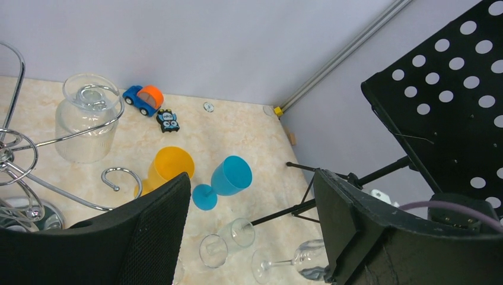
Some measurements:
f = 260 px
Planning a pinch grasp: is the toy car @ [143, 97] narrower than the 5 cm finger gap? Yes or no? no
